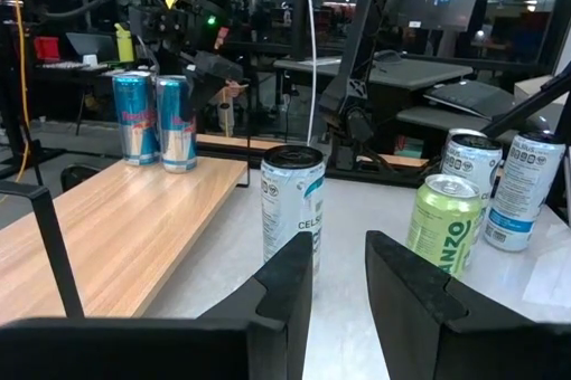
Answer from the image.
Input: Say whether the silver can at (293, 165) is left of the gripper.
Output: Yes.
Input: How far apart sideways are the gripper tips and the green can at (448, 201), and in what direction? Report lengths in metres. No need to be exact. Positive means right.
Output: +0.13
Input: Going 0.44 m along the direction the fingers point: short of the green can at (448, 201) still?
Output: No.
